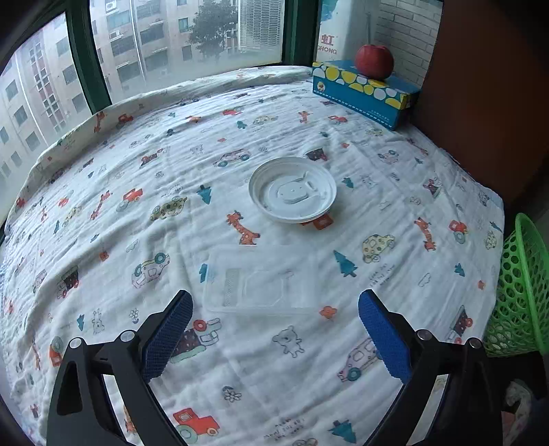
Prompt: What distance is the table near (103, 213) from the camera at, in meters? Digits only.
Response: 0.23

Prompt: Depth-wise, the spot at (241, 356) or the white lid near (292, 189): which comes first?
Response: spot at (241, 356)

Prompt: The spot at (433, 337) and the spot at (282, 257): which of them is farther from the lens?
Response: spot at (282, 257)

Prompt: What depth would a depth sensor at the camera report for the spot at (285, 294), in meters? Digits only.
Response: 0.18

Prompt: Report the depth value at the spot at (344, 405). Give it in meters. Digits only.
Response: 0.12

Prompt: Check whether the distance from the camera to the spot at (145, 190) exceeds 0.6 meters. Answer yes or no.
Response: No

